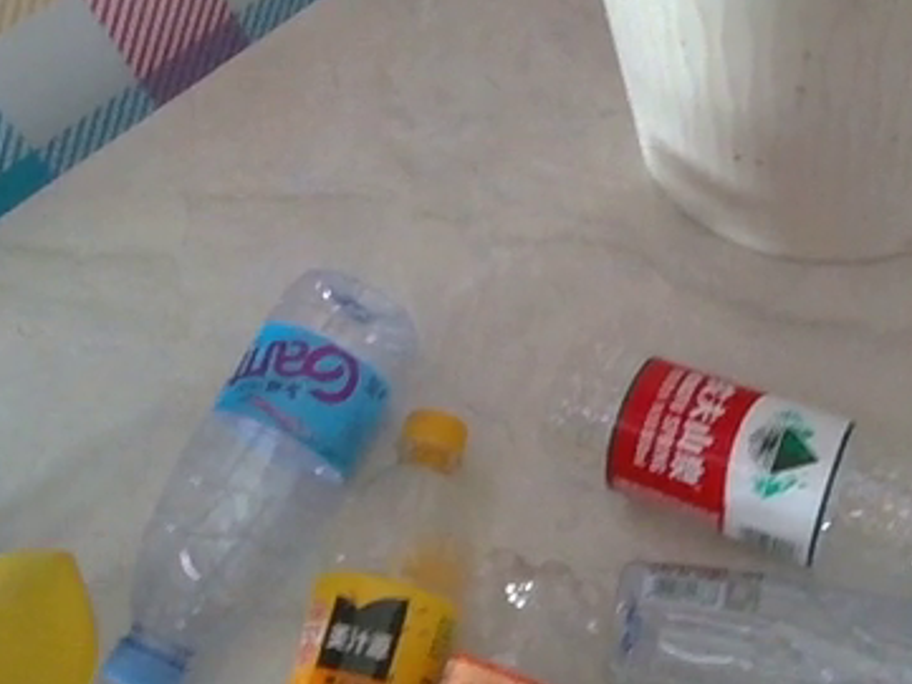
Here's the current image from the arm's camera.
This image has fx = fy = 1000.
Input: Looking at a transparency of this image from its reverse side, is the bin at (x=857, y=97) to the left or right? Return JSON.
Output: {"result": "left"}
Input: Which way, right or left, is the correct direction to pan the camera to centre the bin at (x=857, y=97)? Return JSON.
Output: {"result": "right"}
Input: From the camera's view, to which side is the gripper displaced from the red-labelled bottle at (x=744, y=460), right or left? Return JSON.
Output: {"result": "left"}
